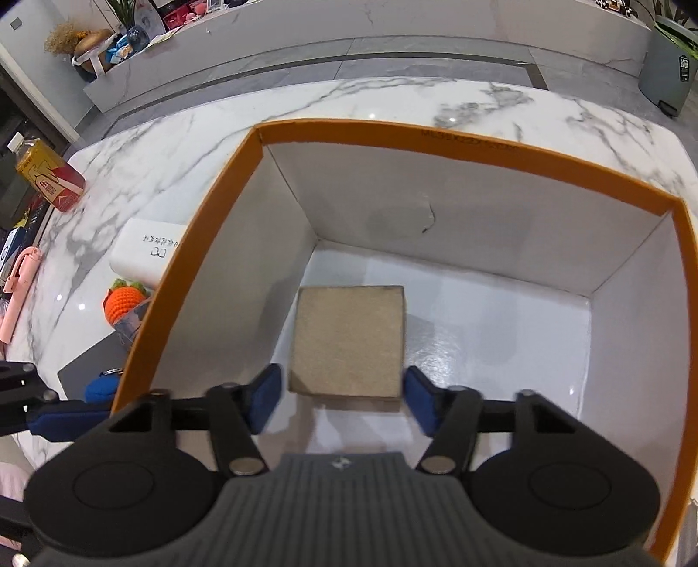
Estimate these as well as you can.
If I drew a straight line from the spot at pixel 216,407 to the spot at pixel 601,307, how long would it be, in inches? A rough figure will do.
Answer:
About 8 in apart.
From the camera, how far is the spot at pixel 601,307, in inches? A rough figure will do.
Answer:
6 in.
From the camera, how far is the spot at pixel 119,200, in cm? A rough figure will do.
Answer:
About 34 cm from the camera.
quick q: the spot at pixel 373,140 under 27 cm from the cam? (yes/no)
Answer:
Yes.
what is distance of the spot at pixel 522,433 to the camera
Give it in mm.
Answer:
Around 61 mm.
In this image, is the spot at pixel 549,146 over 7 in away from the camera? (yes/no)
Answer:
Yes.
